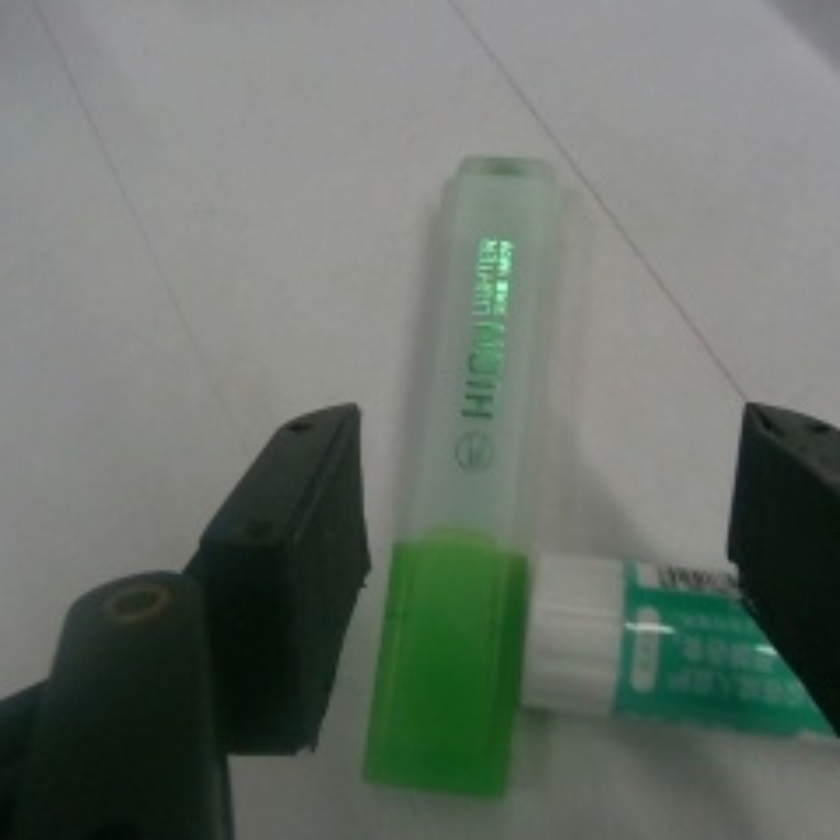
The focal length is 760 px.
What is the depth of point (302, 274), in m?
0.17
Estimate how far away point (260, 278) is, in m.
0.17
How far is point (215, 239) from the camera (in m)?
0.17
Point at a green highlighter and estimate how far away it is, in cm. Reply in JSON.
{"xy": [442, 705], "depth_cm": 12.2}
